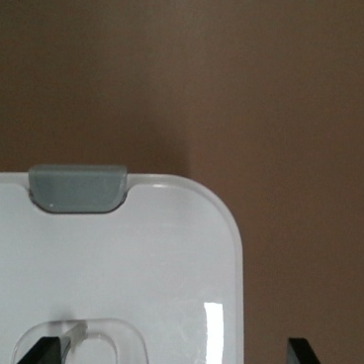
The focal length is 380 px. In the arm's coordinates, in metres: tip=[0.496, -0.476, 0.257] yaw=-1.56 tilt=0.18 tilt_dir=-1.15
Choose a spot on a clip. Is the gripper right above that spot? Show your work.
Clip: pixel (77, 184)
Spot straight below the gripper: (158, 298)
Gap right in the image: about -0.053 m
Gap up in the image: about 0.083 m
Image right, in the arm's axes = (cos(yaw), sin(yaw)) = (cos(-1.56), sin(-1.56)) = (0.011, -1.000)
Image up, in the arm's axes = (-sin(yaw), cos(yaw)) = (1.000, 0.011)
Move = gap right * image right + gap up * image up = -0.053 * (0.011, -1.000) + 0.083 * (1.000, 0.011) = (0.082, 0.054) m
Goal = tip + move = (0.496, -0.476) + (0.082, 0.054) = (0.578, -0.422) m
Length of the move = sqrt(0.082^2 + 0.054^2) = 0.098 m
Lined up (within 0.02 m)? 0.098 >= 0.02, so no
